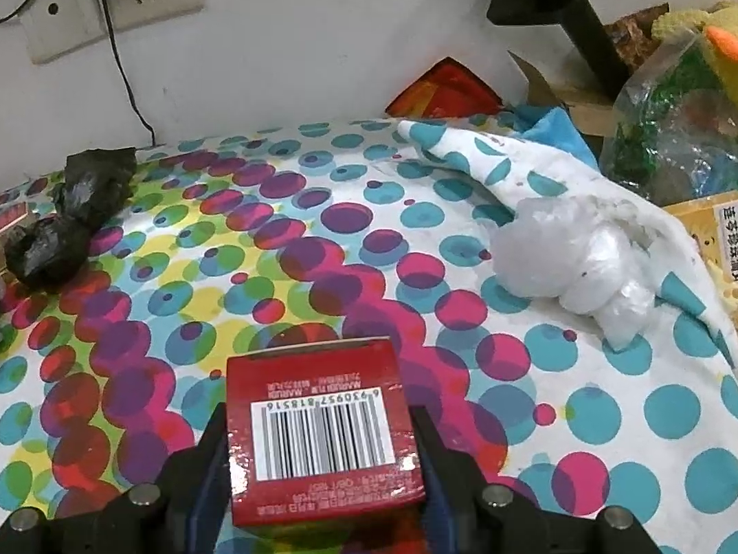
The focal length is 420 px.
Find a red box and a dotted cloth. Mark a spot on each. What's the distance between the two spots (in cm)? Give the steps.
Red box: pixel (321, 434), depth ≈ 9.0 cm
Dotted cloth: pixel (310, 233), depth ≈ 22.1 cm
Difference in the image plane ≈ 6.3 cm
Depth difference = 22.1 - 9.0 = 13.1 cm
Distance = √(difference in the image plane² + depth difference²) = √(6.3² + 13.1²) = 14.5 cm
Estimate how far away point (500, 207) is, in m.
0.221
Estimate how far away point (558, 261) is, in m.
0.144
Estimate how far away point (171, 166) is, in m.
0.309
